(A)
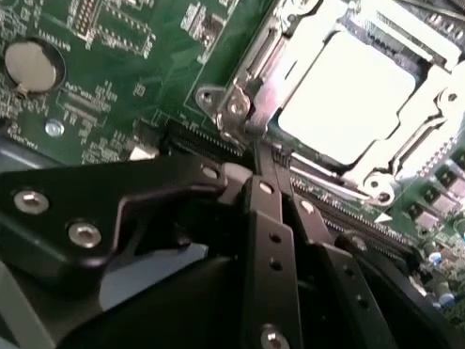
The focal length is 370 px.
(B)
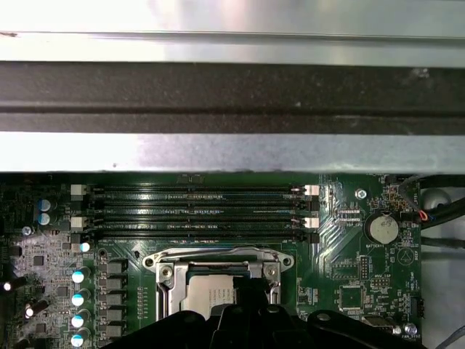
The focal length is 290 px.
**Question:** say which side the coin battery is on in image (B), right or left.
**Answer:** Right

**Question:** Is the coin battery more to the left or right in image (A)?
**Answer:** Left

